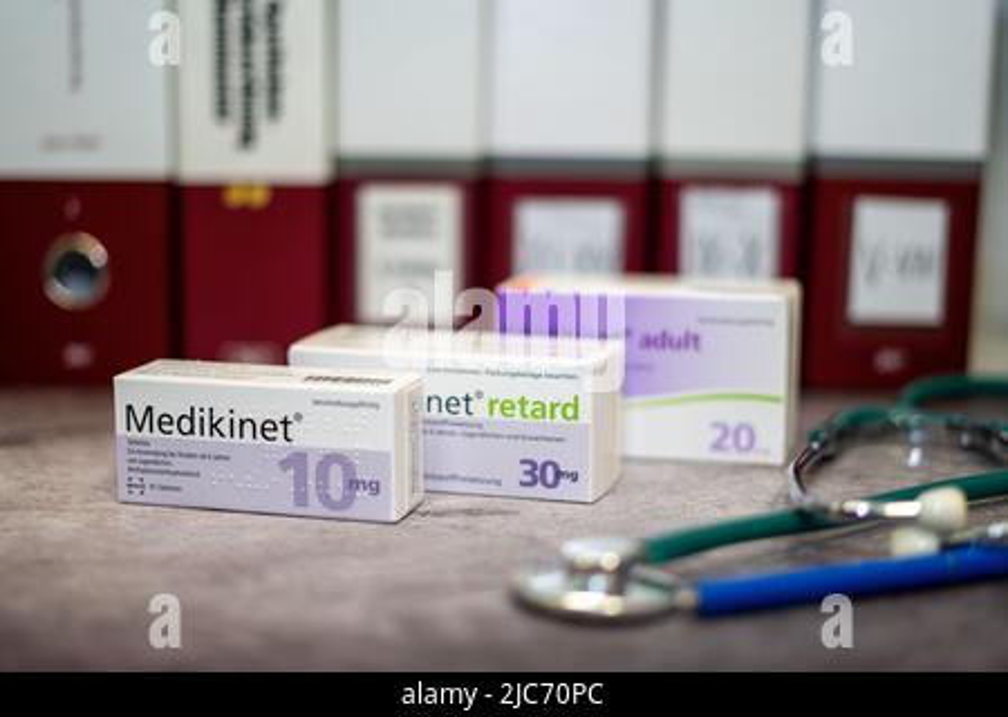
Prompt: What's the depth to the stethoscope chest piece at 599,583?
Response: Maybe 61.8cm.

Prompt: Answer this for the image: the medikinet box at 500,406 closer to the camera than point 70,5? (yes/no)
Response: yes

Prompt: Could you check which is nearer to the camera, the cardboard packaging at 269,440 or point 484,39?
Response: Going with the cardboard packaging at 269,440.

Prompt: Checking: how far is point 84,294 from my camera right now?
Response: It's roughly 88.1cm from the lens.

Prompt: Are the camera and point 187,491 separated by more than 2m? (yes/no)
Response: no

